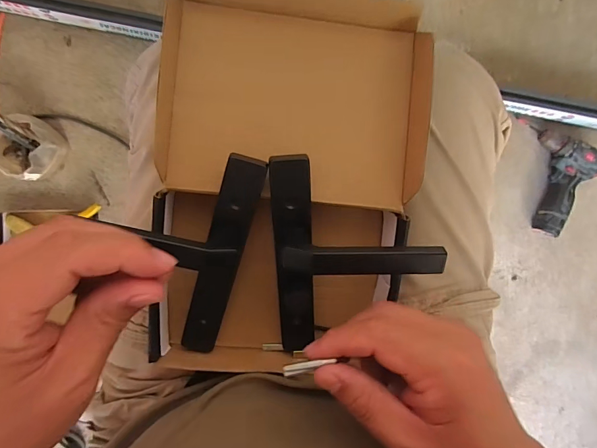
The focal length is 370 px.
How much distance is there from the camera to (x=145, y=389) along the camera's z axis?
352mm

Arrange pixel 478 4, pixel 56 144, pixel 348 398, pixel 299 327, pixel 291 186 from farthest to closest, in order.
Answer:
pixel 478 4 > pixel 56 144 > pixel 299 327 > pixel 291 186 > pixel 348 398

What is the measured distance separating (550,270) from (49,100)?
118.8 centimetres

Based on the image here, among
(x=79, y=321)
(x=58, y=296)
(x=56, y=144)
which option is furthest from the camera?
(x=56, y=144)

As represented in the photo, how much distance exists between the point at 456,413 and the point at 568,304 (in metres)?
0.865

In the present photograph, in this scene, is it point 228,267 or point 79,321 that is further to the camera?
point 228,267

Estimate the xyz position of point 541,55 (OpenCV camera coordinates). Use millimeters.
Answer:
(541, -376, 852)

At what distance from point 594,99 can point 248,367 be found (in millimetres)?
937

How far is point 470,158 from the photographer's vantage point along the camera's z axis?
0.314 m

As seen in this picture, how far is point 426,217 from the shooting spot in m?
0.321

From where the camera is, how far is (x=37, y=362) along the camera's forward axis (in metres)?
0.166

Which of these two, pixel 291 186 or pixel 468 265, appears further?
pixel 468 265

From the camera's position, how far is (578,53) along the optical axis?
855 millimetres

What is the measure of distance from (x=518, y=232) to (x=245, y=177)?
80.8 centimetres

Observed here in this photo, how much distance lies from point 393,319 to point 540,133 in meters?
0.817

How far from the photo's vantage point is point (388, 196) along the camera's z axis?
299 mm

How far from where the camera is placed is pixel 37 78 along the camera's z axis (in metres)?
0.781

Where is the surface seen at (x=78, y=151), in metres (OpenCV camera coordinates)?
(-0.491, -0.160, 0.808)

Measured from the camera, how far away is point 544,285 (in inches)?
35.01

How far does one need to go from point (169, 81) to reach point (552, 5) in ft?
3.164

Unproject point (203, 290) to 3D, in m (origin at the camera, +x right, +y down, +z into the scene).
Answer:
(-0.079, 0.054, 0.304)

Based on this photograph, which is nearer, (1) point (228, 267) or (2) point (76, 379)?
(2) point (76, 379)

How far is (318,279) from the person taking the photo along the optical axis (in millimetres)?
332
